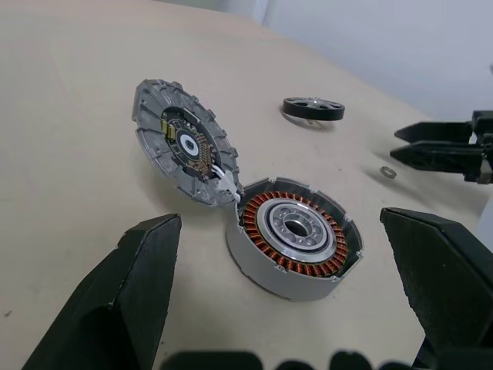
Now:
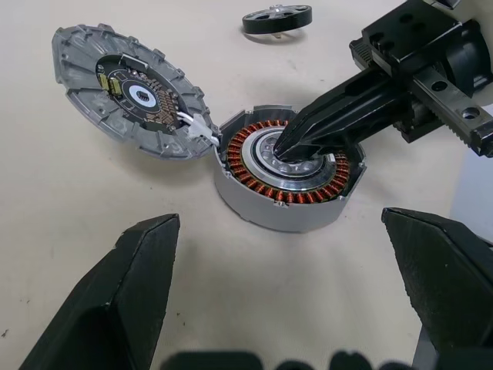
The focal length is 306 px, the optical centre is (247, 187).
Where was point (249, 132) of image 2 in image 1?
[267, 197]
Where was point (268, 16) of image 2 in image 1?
[306, 104]
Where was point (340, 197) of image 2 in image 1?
[334, 277]
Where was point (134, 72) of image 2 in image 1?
[188, 123]
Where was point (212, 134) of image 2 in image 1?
[237, 191]
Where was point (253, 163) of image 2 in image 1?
[264, 225]
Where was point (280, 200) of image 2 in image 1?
[280, 264]
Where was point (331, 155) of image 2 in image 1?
[333, 237]
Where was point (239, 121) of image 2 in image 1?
[261, 186]
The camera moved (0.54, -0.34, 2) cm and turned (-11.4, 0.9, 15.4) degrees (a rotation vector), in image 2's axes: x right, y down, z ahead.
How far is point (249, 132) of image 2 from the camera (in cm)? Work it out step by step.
Match in image 1: (267, 197)
Lens distortion: small
Without the rotation = (267, 197) rotated by (11.4, -0.9, -15.4) degrees = (256, 131)
Shift in x = 256 − 249 = 7 px, too small to triangulate
Estimated depth ≈ 18.1 cm
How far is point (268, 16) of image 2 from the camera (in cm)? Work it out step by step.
Match in image 1: (306, 104)
Lens distortion: small
Without the rotation = (306, 104) rotated by (11.4, -0.9, -15.4) degrees = (271, 21)
Shift in y = 21 − 16 = 5 px, too small to triangulate
Estimated depth ≈ 31.1 cm
